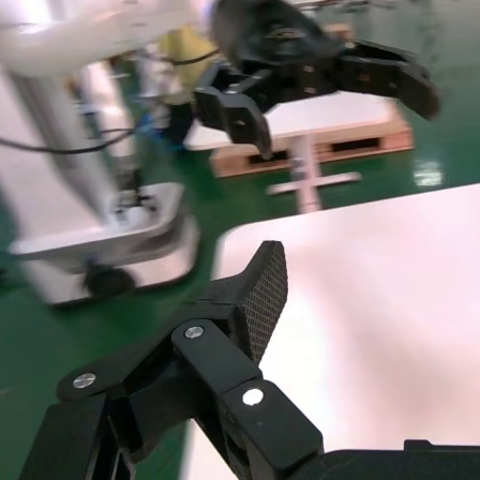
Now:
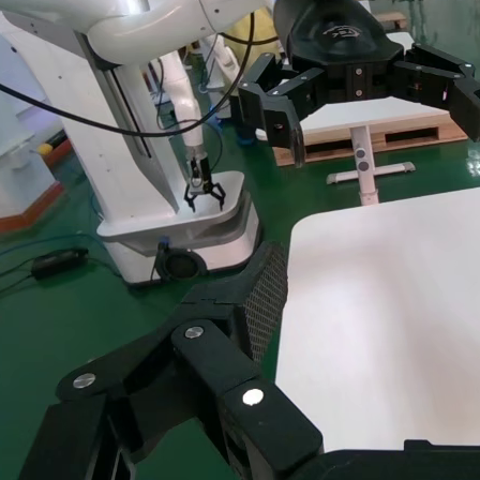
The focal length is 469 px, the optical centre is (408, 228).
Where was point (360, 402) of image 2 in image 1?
hidden
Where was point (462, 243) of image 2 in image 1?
[393, 250]
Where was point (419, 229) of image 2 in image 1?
[351, 237]
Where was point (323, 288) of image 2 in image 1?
hidden
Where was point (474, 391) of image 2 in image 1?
[399, 398]
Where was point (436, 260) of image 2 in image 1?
[367, 267]
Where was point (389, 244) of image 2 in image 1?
[319, 252]
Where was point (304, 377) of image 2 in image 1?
hidden
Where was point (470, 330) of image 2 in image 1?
[398, 336]
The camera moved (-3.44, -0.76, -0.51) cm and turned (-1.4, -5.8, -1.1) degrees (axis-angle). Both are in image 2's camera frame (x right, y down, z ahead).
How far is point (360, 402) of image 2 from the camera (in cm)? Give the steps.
Match in image 1: hidden, so can't triangulate
Depth by eye ≈ 51.6 cm
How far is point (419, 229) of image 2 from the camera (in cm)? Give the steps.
Match in image 1: (351, 237)
Lens distortion: small
Corrected for the turn = (351, 237) rotated by (1.4, 5.8, 1.1) degrees = (399, 225)
Disparity in x = 399 - 419 = -20 px
Pixels from centre = 399 - 408 = -9 px
Depth = (focal length * move right - pixels from centre * move ahead) / disparity = (469 * (-3.44) - (-9) * (-0.51)) / (-20) = (-1613.36 - 4.59) / (-20) = -1617.95 / (-20) = 80.9 cm
